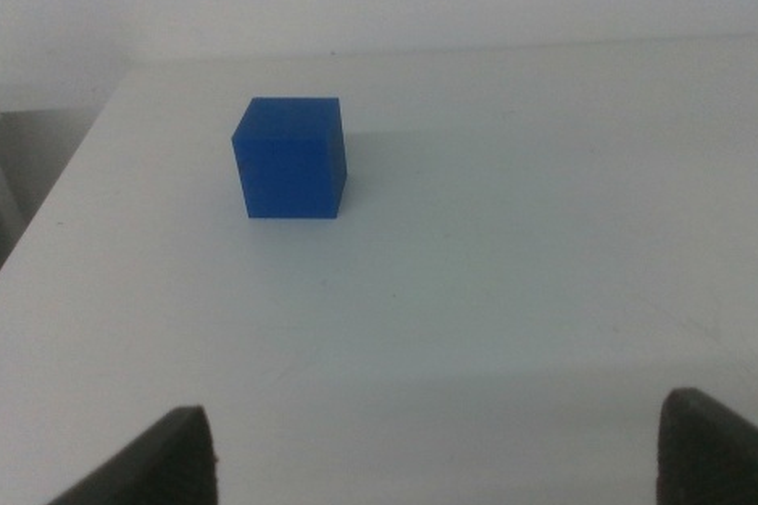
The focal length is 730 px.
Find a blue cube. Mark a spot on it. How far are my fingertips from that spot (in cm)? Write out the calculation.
Where the fingertips would meet: pixel (443, 455), depth ≈ 11.9 cm
Blue cube: pixel (292, 155), depth ≈ 37.0 cm
Forward = object depth - fingertip depth = 37.0 - 11.9 = 25.1 cm
Right of the fingertips ≈ -6.8 cm
Down from the fingertips ≈ -8.6 cm
Straight-line distance = sqrt(forward^2 + right^2 + down^2) = sqrt(25.1^2 + (-6.8)^2 + (-8.6)^2) = 27.4 cm
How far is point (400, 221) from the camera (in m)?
0.397
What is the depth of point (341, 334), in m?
0.325
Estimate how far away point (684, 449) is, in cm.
10.6
